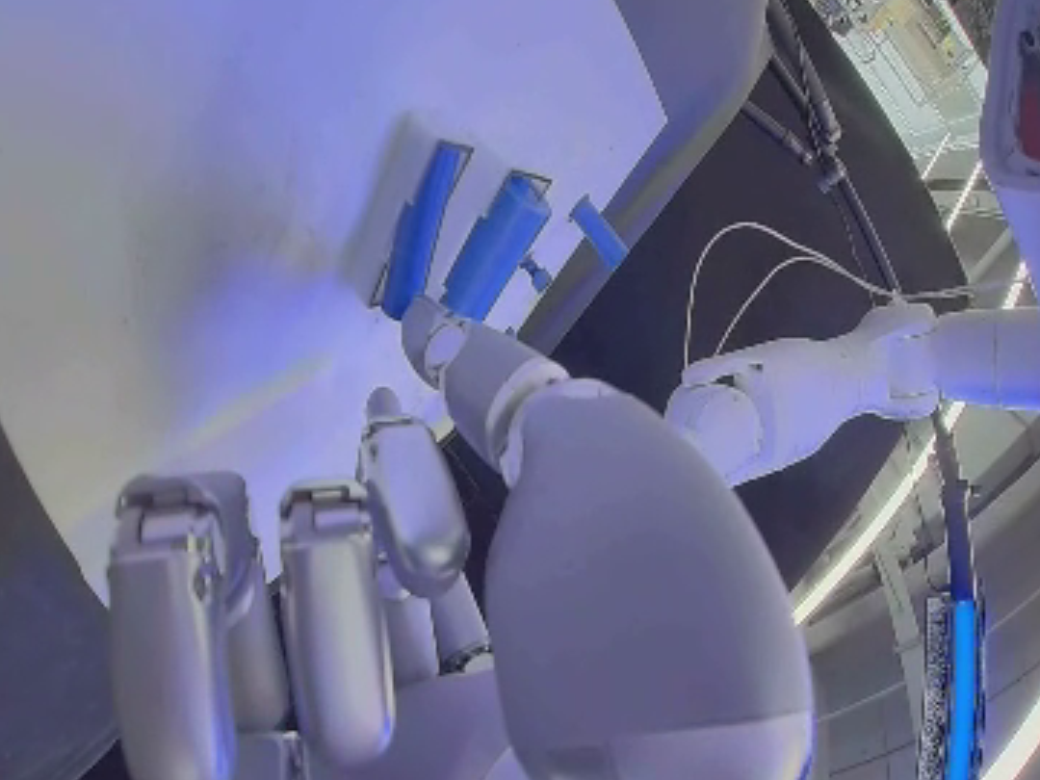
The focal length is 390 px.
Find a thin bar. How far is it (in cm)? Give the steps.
Location: (423, 226)
Opposite edges: (388, 317), (450, 142)
Span in pixels = sqrt((450 - 388)^2 + (317 - 142)^2) = 186 px
True span ≈ 5.2 cm
Depth = focal length * true span / span in pixels = 390 * 5.2 / 186 = 10.9 cm
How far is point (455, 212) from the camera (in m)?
0.13
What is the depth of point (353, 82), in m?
0.07
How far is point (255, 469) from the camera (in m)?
0.16
